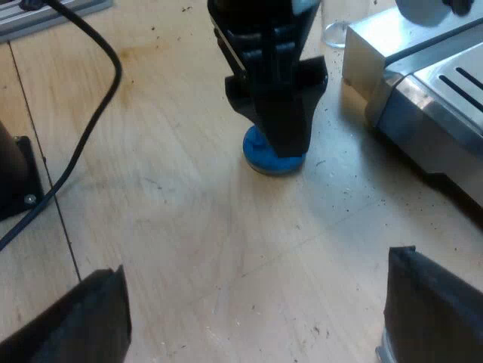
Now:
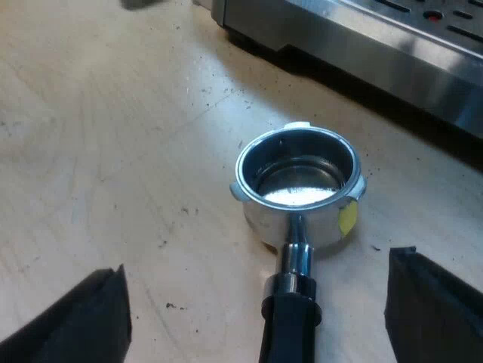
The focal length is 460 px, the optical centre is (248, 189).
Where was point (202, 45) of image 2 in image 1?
[348, 136]
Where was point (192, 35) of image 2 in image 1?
[339, 121]
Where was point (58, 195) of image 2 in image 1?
[204, 280]
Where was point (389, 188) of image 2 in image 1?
out of view
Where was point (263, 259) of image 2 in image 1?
out of view
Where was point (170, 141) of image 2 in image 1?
[308, 245]
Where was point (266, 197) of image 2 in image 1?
hidden
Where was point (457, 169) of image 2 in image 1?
out of view
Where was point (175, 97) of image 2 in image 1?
[317, 193]
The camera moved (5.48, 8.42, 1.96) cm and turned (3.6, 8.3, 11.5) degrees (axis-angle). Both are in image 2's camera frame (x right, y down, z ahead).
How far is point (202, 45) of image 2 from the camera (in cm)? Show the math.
In image 1: (348, 136)
Lens distortion: small
With the camera's turn undone = (348, 136) rotated by (-3.6, -8.3, -11.5) degrees = (271, 154)
Parallax in y = 154 − 45 = 109 px
Pixels from centre = 154 − 189 = -35 px
Depth = (focal length × move down − pixels from centre × move ahead) / parallax = (460 × 8.42 − (-35) × 1.96) / 109 = (3873.2 − (-68.6)) / 109 = 3941.8 / 109 = 36.2 cm
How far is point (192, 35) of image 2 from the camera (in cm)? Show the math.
In image 1: (339, 121)
Lens distortion: small
With the camera's turn undone = (339, 121) rotated by (-3.6, -8.3, -11.5) degrees = (259, 141)
Parallax in y = 141 − 35 = 106 px
Pixels from centre = 141 − 189 = -48 px
Depth = (focal length × move down − pixels from centre × move ahead) / parallax = (460 × 8.42 − (-48) × 1.96) / 106 = (3873.2 − (-94.08)) / 106 = 3967.28 / 106 = 37.4 cm
